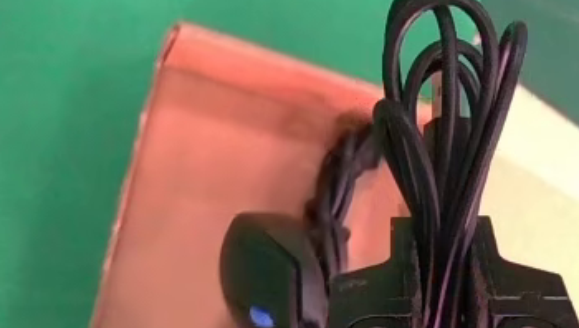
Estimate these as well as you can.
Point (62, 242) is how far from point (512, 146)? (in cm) 28.5 cm
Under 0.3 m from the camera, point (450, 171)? Yes
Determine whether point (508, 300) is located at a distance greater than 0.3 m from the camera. No
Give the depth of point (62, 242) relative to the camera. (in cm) 40.2 cm
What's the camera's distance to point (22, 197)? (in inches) 15.8 in
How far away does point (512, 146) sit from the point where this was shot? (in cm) 47.8 cm
